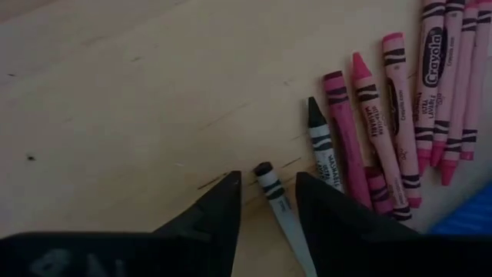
I'd like the distance from the camera to the grey crayon seen at (278, 208).
roughly 4.3 in
